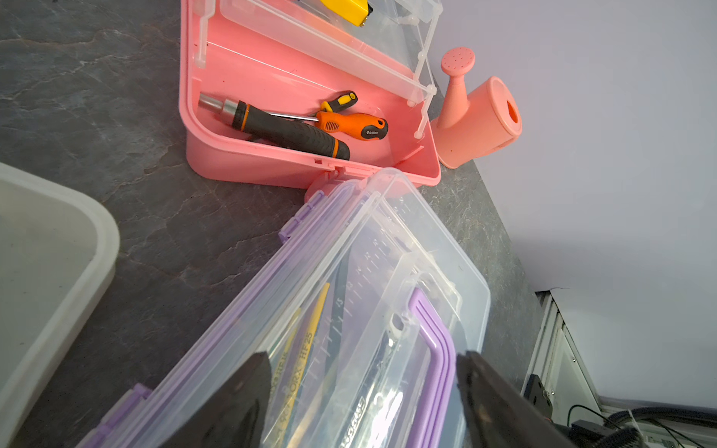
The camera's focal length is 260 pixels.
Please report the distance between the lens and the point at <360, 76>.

10.8 in

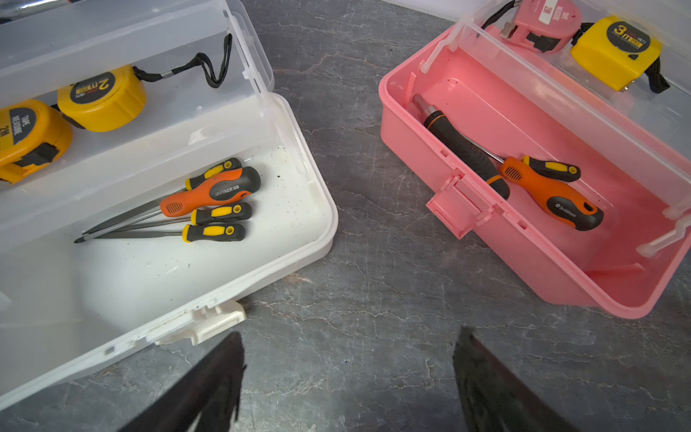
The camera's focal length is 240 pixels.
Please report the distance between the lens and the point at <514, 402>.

2.5 in

